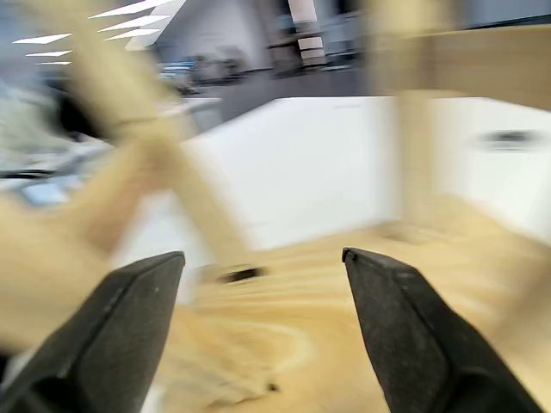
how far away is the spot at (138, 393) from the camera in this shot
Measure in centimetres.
about 6.9 cm

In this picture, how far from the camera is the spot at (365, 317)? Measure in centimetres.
about 8.5 cm

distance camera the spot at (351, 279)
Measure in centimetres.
about 9.7 cm

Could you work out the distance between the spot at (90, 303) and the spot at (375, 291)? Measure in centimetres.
about 7.6 cm

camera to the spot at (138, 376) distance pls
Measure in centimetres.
about 6.9 cm

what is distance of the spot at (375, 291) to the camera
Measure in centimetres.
about 7.8 cm

